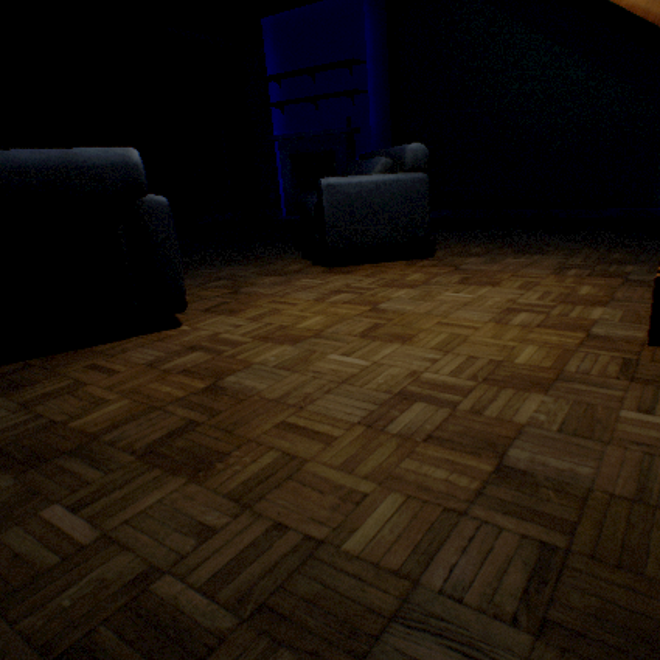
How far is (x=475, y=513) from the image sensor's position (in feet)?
4.01

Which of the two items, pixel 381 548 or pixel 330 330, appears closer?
pixel 381 548

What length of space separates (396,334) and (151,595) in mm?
1718

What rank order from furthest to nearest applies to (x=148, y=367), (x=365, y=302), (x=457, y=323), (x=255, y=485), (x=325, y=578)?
(x=365, y=302), (x=457, y=323), (x=148, y=367), (x=255, y=485), (x=325, y=578)

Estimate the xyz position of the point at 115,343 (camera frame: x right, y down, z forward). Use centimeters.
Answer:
(-115, 7, 282)

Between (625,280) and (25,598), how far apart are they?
3.50m

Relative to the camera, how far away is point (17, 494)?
5.00ft

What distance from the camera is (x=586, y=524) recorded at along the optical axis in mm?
1142

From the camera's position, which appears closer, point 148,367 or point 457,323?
point 148,367

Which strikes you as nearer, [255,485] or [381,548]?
[381,548]

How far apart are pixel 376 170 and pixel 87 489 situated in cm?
369

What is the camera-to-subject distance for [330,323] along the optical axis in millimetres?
2838

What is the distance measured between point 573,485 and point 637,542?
0.74 ft

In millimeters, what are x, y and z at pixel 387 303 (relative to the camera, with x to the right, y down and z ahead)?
(377, -170, 3147)

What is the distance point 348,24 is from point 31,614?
799 cm

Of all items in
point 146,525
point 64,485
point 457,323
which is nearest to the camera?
point 146,525

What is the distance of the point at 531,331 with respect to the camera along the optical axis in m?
2.43

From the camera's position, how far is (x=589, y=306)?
8.96ft

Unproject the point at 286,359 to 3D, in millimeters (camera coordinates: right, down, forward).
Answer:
(-194, 137, 2361)

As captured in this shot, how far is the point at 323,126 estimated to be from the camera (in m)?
7.99

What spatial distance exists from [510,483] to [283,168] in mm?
7883

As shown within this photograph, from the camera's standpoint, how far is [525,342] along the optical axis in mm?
2294

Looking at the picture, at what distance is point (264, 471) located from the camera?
150cm
